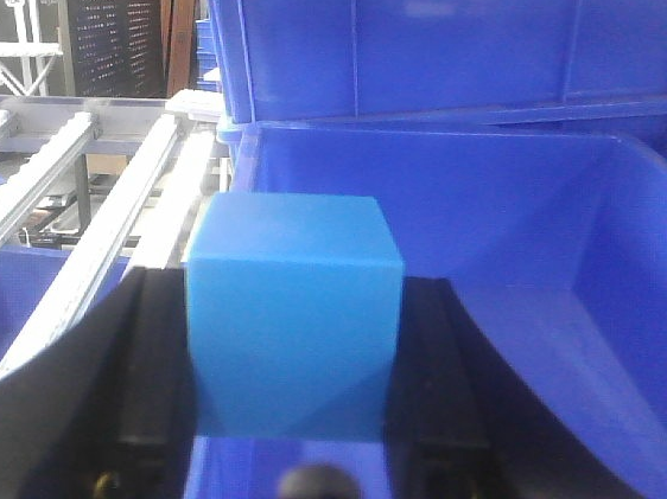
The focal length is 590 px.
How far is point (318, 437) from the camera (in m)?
0.110
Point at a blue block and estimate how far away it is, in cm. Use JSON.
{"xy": [296, 274], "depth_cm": 9.6}
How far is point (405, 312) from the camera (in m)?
0.103
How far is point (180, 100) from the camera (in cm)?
97.4
